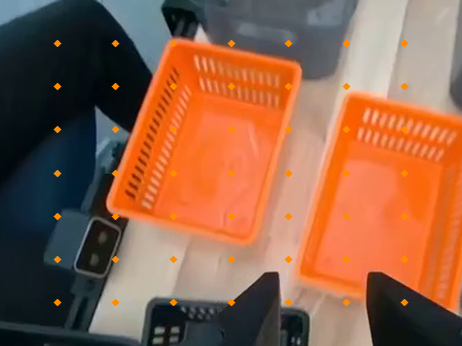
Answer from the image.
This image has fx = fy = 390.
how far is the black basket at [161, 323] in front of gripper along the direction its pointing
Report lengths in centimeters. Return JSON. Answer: {"result_cm": 13.9}
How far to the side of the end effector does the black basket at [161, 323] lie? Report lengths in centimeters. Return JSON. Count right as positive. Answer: {"right_cm": -10.4}
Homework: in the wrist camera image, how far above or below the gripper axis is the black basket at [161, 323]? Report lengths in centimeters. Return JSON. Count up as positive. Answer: {"up_cm": -11.2}
